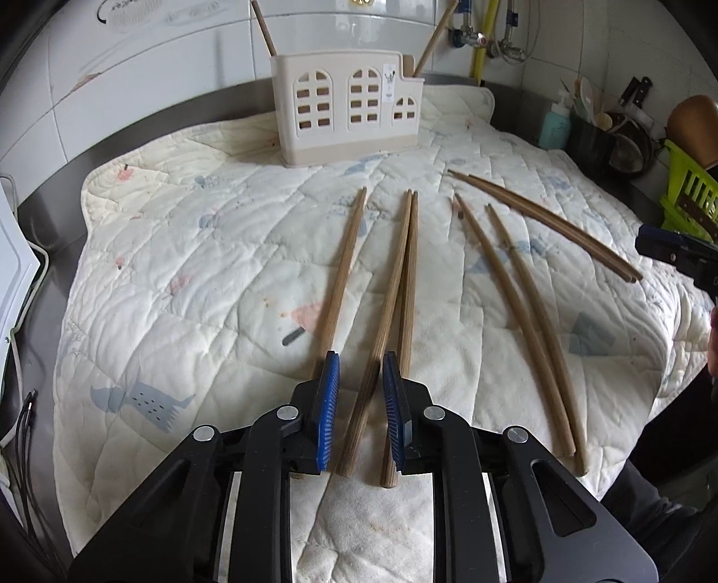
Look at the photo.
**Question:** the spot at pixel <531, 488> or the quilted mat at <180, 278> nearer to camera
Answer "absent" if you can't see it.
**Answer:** spot at pixel <531, 488>

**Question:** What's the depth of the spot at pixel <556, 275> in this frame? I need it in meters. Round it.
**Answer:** 0.18

